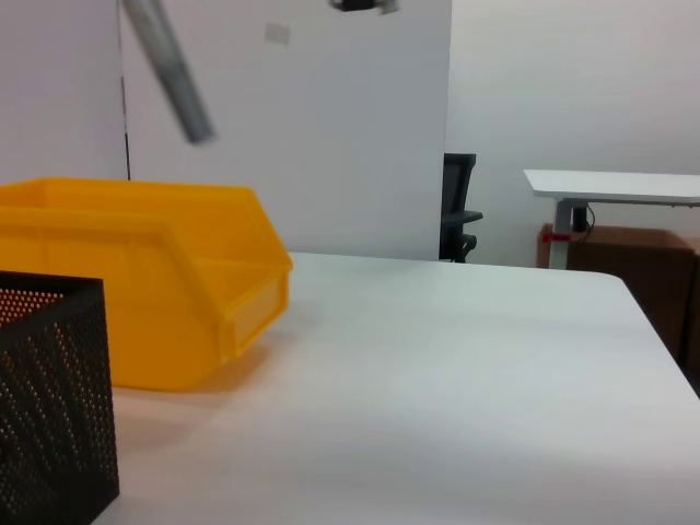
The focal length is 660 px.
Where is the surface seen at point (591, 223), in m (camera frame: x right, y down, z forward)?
(0.915, -0.154, 2.473)

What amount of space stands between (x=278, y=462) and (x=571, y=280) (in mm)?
461

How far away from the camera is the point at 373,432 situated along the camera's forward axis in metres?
0.394

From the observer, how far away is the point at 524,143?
2.658 metres

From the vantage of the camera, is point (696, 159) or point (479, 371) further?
point (696, 159)

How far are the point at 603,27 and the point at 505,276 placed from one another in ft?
7.043

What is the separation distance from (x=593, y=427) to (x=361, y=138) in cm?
49.4

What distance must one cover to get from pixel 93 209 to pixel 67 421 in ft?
0.981

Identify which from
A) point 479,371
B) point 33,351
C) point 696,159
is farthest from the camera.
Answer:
point 696,159

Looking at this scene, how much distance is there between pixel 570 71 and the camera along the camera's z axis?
8.424 feet

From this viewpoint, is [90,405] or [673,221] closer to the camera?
[90,405]

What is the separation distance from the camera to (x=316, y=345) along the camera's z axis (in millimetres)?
529

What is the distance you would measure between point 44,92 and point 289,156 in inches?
11.02

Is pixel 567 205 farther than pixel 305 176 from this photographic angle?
Yes

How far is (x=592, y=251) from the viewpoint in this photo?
2.292 meters

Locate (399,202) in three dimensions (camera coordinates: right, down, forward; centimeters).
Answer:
(7.0, -7.7, 82.3)

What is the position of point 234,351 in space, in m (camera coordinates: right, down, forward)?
(-0.068, 0.055, 0.421)

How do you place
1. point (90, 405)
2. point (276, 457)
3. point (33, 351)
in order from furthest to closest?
point (276, 457), point (90, 405), point (33, 351)

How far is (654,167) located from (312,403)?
2.536 m

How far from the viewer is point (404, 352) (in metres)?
0.515

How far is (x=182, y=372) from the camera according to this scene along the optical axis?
0.431 m

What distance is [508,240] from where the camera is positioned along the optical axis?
276.5 centimetres

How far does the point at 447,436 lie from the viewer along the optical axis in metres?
0.391
